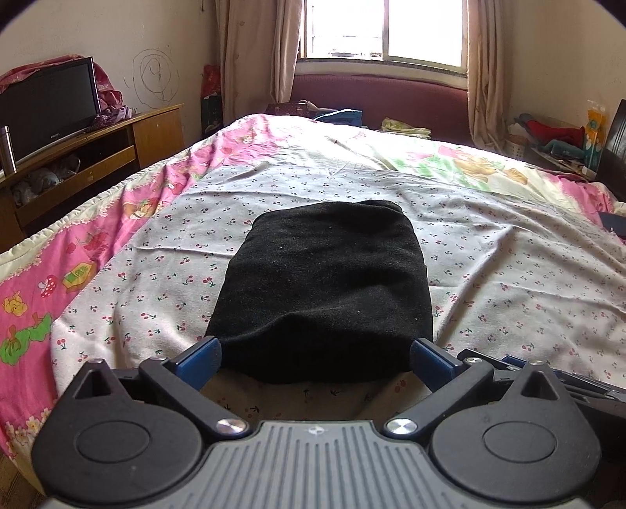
Less than 720 mm between the lens and the spot at (232, 213)? (yes/no)
Yes

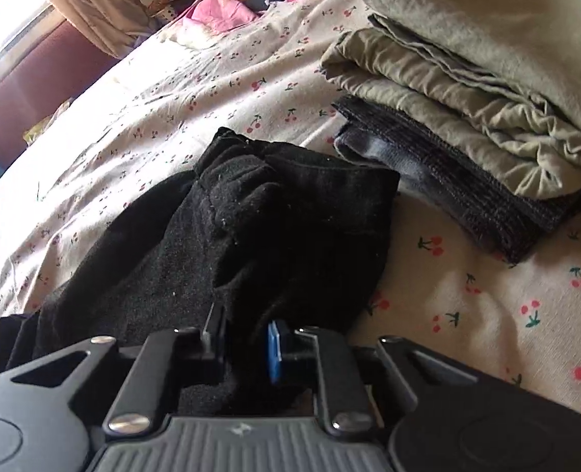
Less than 230 mm between the lens and the spot at (345, 259)? (yes/no)
Yes

